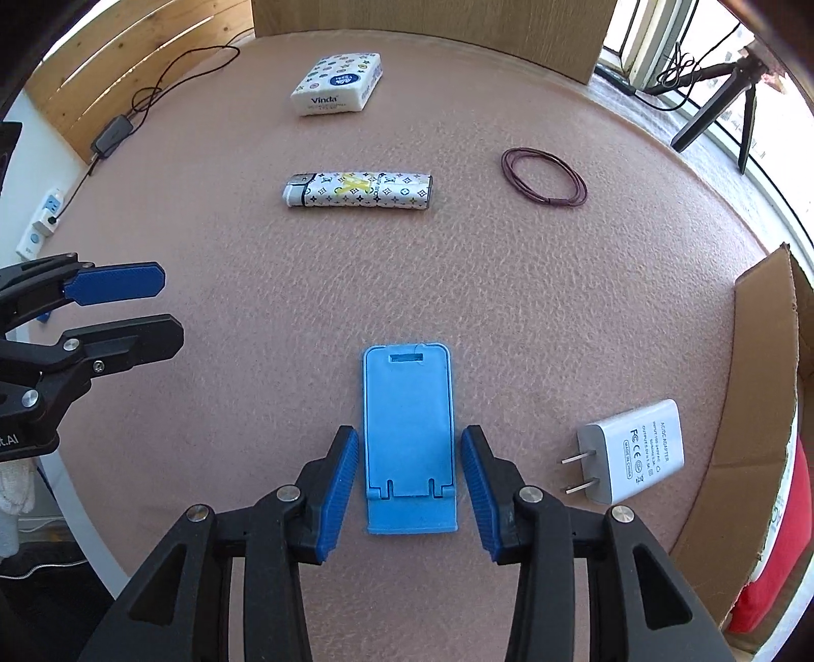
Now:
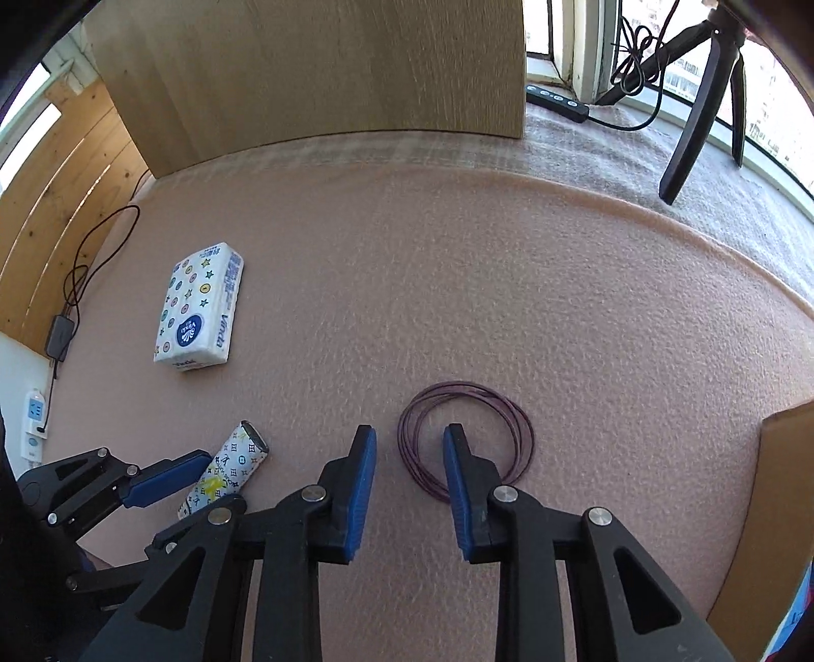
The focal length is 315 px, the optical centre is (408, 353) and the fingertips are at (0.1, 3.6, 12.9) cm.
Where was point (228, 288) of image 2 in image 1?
[374, 76]
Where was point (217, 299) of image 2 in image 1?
[369, 75]
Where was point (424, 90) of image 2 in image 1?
[532, 34]
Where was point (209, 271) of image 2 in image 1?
[366, 61]
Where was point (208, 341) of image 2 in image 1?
[360, 88]
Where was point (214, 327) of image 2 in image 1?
[365, 85]
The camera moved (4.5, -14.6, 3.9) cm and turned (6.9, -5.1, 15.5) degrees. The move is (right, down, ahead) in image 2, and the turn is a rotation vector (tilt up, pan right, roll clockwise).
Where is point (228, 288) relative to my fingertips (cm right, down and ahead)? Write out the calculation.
Same point in image 1: (374, 76)
Lens distortion: too large to triangulate
Estimated depth ≈ 16.8 cm
Right of the camera ≈ -11.1 cm
Down from the camera ≈ -4.0 cm
From the fingertips = (right, down, depth) - fingertips = (-11.1, -4.0, 16.8) - (0.1, 3.6, 12.9) = (-11.2, -7.6, 3.9) cm
Between the fingers? no
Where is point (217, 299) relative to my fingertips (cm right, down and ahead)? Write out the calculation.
Same point in image 1: (369, 75)
Lens distortion: too large to triangulate
Estimated depth ≈ 15.8 cm
Right of the camera ≈ -11.2 cm
Down from the camera ≈ -3.2 cm
From the fingertips = (right, down, depth) - fingertips = (-11.2, -3.2, 15.8) - (0.1, 3.6, 12.9) = (-11.3, -6.8, 2.9) cm
Between the fingers? no
